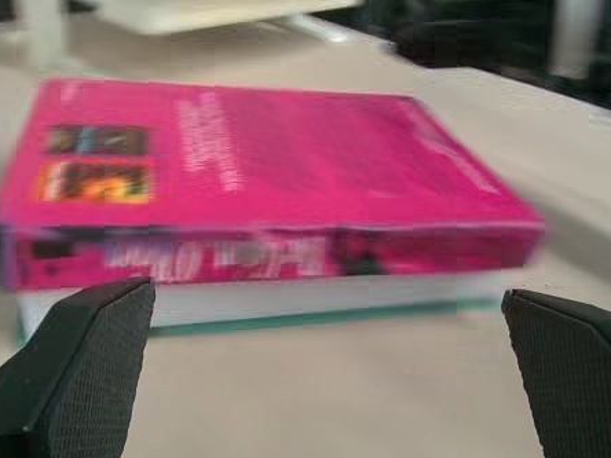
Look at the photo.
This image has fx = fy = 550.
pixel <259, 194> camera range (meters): 0.225
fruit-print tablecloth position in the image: Not in view
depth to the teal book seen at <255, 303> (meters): 0.238
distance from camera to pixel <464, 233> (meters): 0.241
